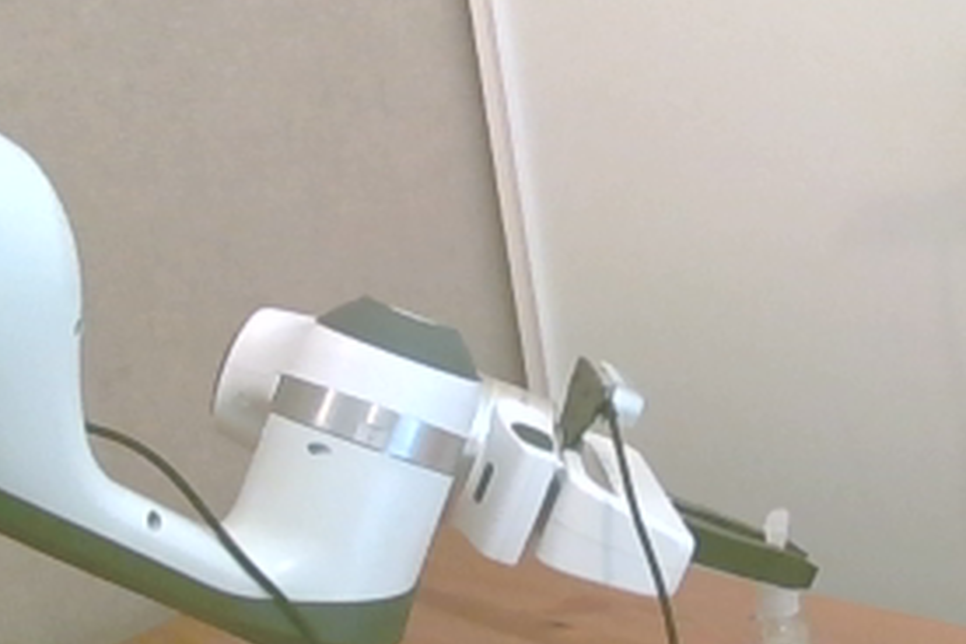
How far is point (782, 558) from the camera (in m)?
0.806
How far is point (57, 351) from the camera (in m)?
0.530
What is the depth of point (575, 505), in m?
0.705
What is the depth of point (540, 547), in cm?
71.4
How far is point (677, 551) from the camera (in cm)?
70.9
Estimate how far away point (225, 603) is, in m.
0.615
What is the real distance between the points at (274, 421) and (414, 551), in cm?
9.1
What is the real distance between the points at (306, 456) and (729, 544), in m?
0.264
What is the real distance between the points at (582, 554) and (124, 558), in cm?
22.8
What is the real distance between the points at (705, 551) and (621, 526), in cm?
10.2
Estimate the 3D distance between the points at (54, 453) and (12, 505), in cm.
2.6
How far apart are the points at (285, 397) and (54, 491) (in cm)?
13.6
